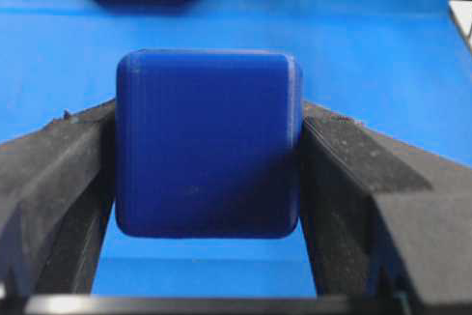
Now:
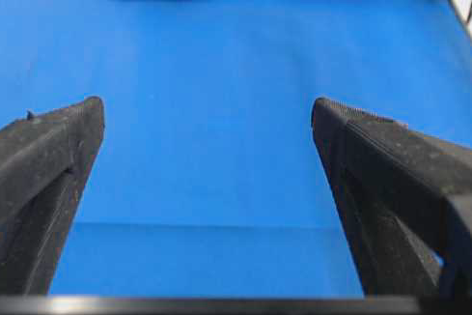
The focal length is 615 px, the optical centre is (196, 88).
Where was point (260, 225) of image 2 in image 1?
[257, 256]
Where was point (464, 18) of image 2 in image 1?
[466, 34]
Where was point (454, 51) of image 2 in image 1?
[456, 68]
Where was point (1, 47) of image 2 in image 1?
out of view
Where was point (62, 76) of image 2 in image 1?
[52, 98]
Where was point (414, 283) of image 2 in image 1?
on the gripper
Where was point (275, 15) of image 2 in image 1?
[272, 32]
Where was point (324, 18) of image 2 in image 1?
[323, 35]
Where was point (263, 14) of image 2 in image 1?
[259, 30]
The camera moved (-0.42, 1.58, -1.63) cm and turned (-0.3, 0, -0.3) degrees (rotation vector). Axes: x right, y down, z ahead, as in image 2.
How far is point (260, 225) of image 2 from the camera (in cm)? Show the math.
In image 1: (257, 256)
Lens distortion: small
Without the rotation = (257, 256) rotated by (0.3, 0, 0.3) degrees = (256, 253)
Shift in y = 253 - 225 = 28 px
Pixels from centre = 253 - 88 = 165 px
Depth = (focal length * move down - pixels from centre * move ahead) / shift = (615 * 1.58 - 165 * (-1.63)) / 28 = (971.7 - (-268.95)) / 28 = 1240.65 / 28 = 44.3 cm
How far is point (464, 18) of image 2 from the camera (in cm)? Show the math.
In image 1: (466, 34)
Lens distortion: small
Without the rotation = (466, 34) rotated by (0.3, 0, 0.3) degrees = (466, 32)
Shift in y = 32 - 18 = 14 px
Pixels from centre = 32 - 88 = -56 px
Depth = (focal length * move down - pixels from centre * move ahead) / shift = (615 * 1.58 - (-56) * (-1.63)) / 14 = (971.7 - 91.28) / 14 = 880.42 / 14 = 62.9 cm
